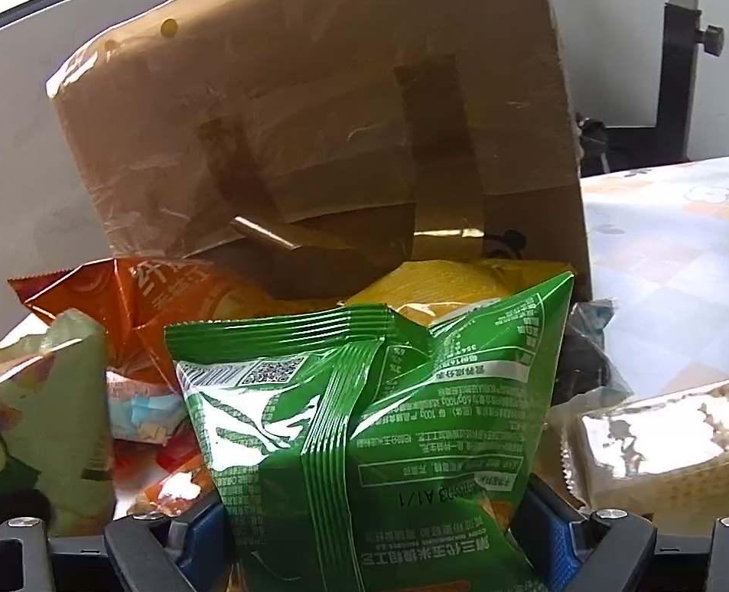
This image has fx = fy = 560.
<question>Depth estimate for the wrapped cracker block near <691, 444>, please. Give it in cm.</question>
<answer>19.3 cm</answer>
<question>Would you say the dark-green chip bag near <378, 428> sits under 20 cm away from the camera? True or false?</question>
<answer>True</answer>
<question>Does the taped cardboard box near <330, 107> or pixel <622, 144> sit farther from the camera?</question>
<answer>Pixel <622, 144></answer>
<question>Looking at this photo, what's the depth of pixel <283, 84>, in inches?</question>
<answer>11.1 in</answer>
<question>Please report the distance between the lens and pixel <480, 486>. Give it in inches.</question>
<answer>4.0 in</answer>
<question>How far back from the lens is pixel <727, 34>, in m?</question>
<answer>0.961 m</answer>
